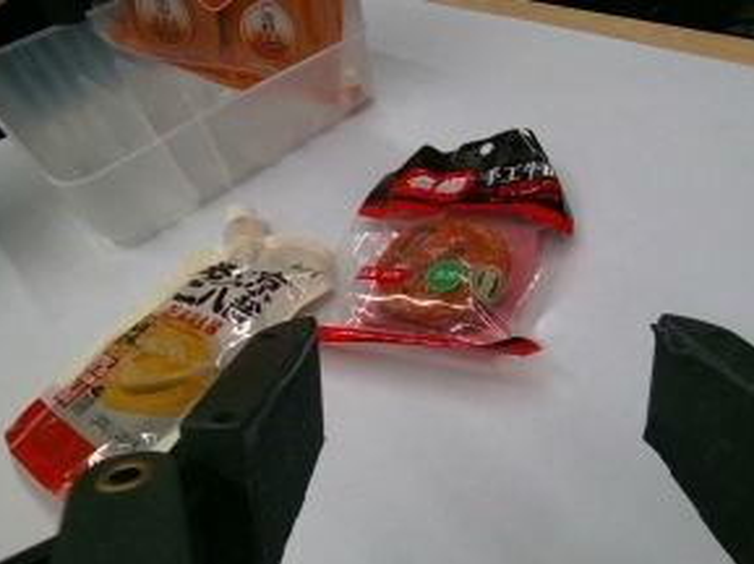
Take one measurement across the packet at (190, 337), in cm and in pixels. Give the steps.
Real size ≈ 15.9 cm
Edge pixels: (42, 484), (291, 238)
Apparent size = √((291 − 42)² + (484 − 238)²) = 350 px
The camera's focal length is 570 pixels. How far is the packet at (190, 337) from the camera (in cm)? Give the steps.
Distance from the camera = focal length × real size ÷ apparent size = 570 × 15.9 ÷ 350 = 25.9 cm
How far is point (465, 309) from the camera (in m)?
0.237
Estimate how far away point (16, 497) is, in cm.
23.5
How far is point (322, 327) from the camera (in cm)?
25.4
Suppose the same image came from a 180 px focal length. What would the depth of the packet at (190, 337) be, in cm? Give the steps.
Distance from the camera = focal length × real size ÷ apparent size = 180 × 15.9 ÷ 350 = 8.2 cm
